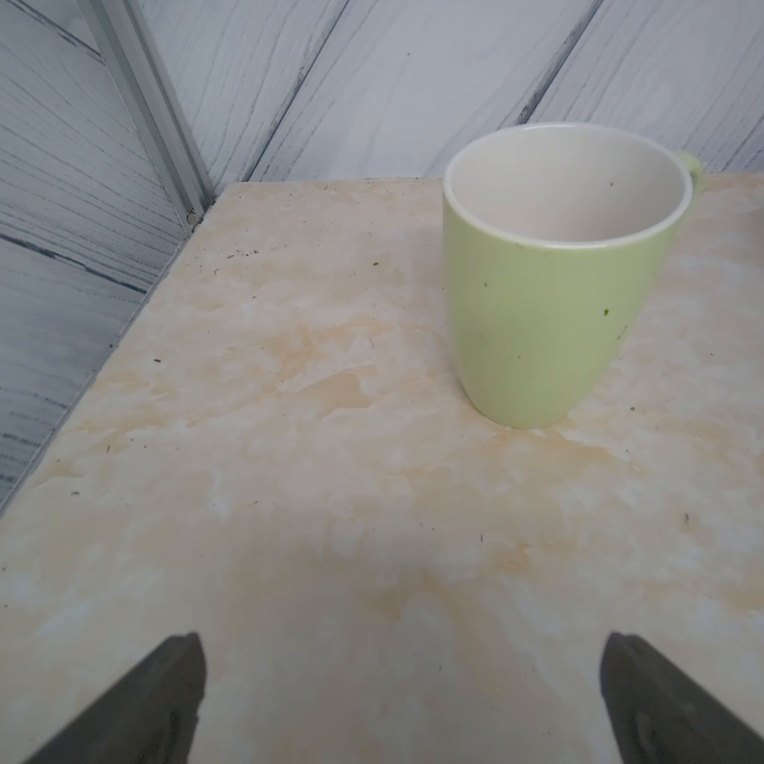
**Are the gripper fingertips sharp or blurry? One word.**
Blurry

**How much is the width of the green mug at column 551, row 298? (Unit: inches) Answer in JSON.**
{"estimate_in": 2.9}

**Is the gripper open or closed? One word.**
Open

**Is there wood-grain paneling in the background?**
Yes, pale wood-grain panels are behind the table.

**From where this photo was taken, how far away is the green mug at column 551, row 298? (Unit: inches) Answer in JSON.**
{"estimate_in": 5.4}

